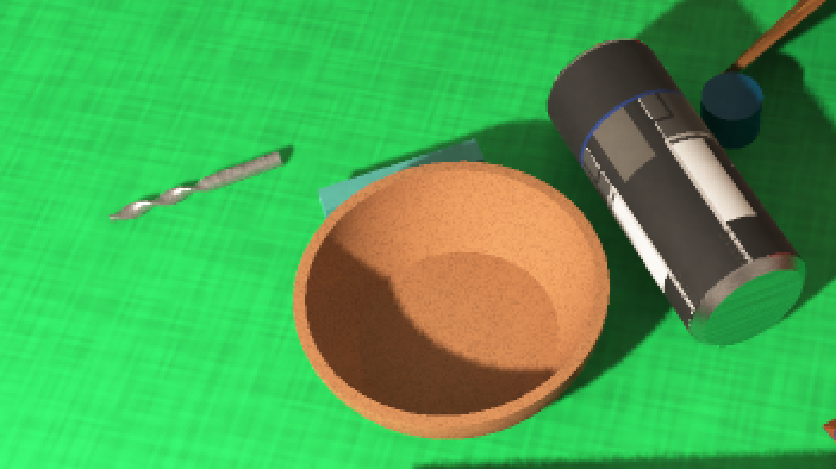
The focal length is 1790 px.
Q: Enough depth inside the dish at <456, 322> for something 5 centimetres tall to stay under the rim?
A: No.
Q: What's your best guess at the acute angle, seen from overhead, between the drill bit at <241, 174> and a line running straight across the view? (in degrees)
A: 21
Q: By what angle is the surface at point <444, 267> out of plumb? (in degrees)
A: 89
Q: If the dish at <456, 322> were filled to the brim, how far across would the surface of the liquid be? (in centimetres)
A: 11
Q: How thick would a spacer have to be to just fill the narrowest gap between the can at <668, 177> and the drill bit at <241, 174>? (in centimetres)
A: 12
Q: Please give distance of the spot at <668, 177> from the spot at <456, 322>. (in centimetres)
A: 11
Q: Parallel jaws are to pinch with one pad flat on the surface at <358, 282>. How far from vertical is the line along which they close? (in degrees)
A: 55
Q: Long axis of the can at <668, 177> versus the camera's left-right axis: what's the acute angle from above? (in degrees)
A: 66
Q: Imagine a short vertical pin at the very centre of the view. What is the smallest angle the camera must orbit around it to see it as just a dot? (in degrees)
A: 35
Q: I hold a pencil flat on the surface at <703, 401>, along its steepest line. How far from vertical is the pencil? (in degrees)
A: 90
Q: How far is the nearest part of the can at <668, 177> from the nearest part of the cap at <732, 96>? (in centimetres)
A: 1
